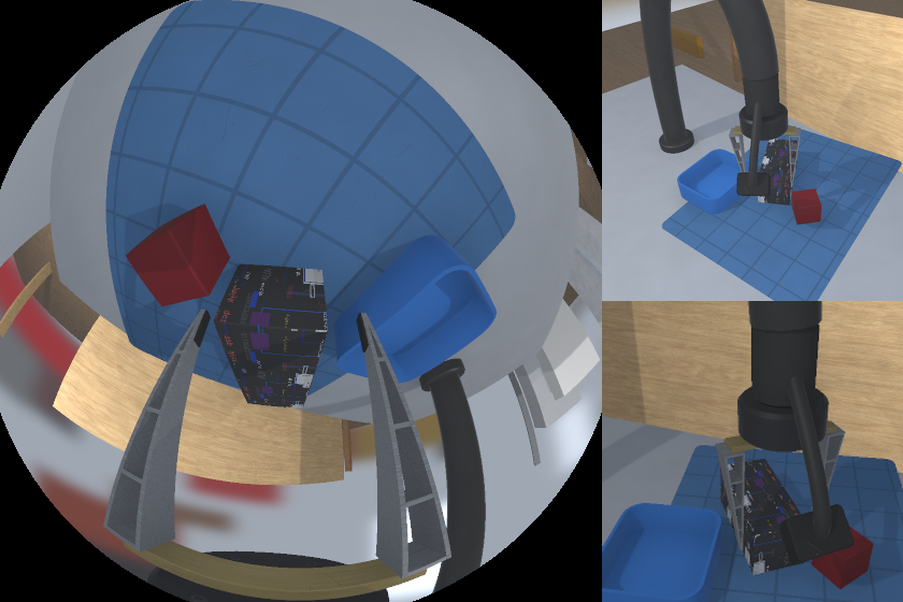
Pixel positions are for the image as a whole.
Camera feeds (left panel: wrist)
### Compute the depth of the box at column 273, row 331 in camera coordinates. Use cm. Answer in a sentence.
In this image, the depth of the box at column 273, row 331 is roughly 10.8 cm.

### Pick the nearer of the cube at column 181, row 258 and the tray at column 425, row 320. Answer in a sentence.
Between the cube at column 181, row 258 and the tray at column 425, row 320, the one that comes first in depth is the cube.

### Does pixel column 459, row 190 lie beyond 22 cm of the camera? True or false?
False.

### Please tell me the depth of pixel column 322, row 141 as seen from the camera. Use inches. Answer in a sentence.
The z-distance from the camera to pixel column 322, row 141 is 3.5 in.

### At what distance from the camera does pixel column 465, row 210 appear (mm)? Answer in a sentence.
The distance between the lens and pixel column 465, row 210 is 106 mm.

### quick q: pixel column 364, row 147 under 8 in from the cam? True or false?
True.

